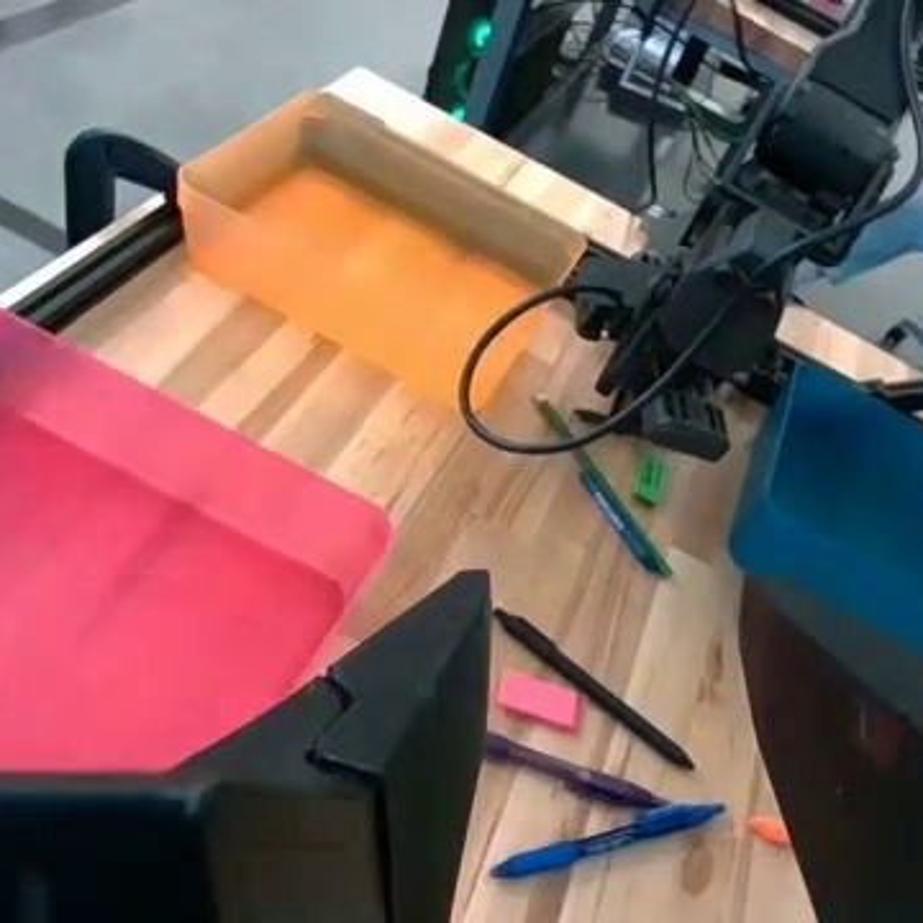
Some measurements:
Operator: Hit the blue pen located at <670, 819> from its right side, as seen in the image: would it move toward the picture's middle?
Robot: yes
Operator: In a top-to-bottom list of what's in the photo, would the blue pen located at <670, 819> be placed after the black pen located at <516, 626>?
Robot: yes
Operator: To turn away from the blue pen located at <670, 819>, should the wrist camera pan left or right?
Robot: left
